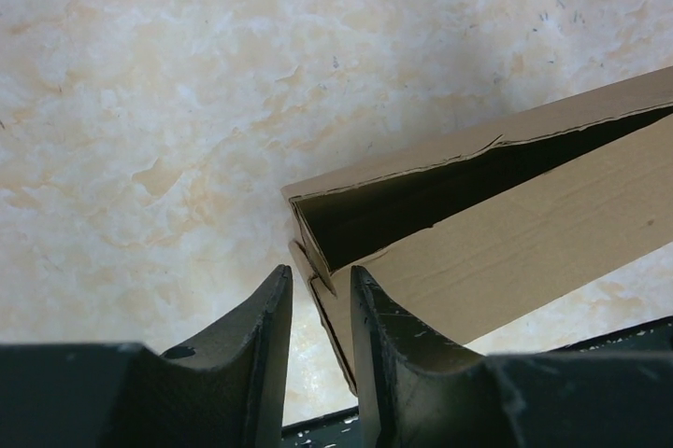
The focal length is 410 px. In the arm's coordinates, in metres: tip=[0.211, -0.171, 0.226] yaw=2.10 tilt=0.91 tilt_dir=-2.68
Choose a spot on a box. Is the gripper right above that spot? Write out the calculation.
Box: pixel (486, 218)
Where the gripper would land: (314, 270)
Gap right in the picture: about 0.082 m
Gap up in the picture: about 0.024 m
Picture right, in the arm's axes = (cos(yaw), sin(yaw)) = (cos(2.10), sin(2.10)) = (-0.505, 0.863)
Picture up, in the arm's axes = (-sin(yaw), cos(yaw)) = (-0.863, -0.505)
Move = gap right * picture right + gap up * picture up = 0.082 * (-0.505, 0.863) + 0.024 * (-0.863, -0.505) = (-0.062, 0.059) m
Target = tip + move = (0.211, -0.171) + (-0.062, 0.059) = (0.149, -0.112) m
Length of the move = sqrt((-0.062)^2 + 0.059^2) = 0.086 m
Lined up (within 0.02 m)? 0.086 >= 0.02, so no
